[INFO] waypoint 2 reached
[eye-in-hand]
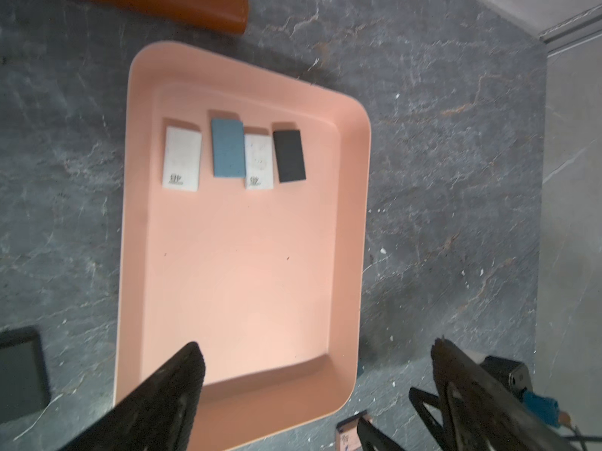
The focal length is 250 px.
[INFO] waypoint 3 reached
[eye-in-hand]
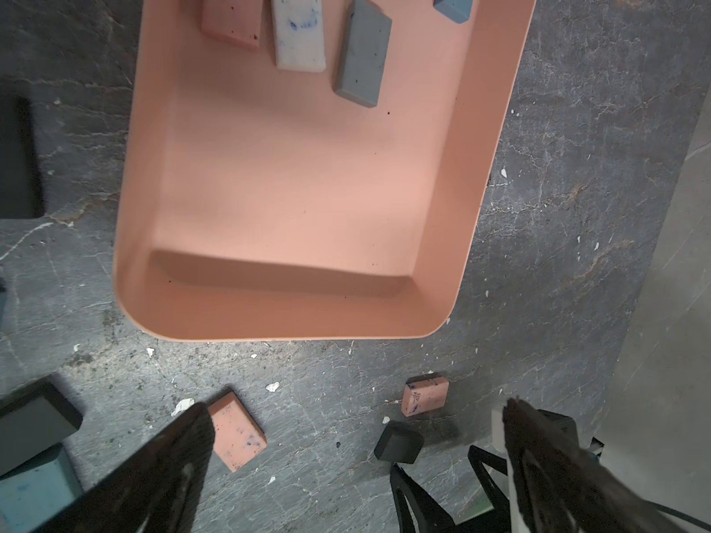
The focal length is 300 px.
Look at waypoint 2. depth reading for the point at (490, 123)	36.6 cm
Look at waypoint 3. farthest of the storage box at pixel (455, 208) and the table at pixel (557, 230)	The table
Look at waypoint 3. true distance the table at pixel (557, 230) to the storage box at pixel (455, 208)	18.0 cm
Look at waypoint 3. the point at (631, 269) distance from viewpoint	42.0 cm
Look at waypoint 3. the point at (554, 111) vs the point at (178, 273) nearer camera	The point at (178, 273)
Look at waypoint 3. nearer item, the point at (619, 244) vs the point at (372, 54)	The point at (372, 54)
